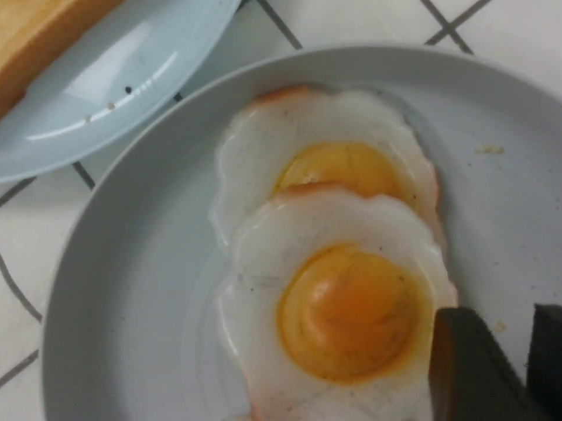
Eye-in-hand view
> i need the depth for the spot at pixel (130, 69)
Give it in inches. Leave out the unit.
6.9
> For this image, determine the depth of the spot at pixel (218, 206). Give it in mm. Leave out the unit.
162
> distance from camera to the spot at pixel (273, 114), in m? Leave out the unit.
0.159
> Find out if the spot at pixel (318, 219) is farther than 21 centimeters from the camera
no
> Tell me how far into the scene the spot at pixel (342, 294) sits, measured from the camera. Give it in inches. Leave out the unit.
5.8
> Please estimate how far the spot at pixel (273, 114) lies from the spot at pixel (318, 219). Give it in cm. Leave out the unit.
3.5
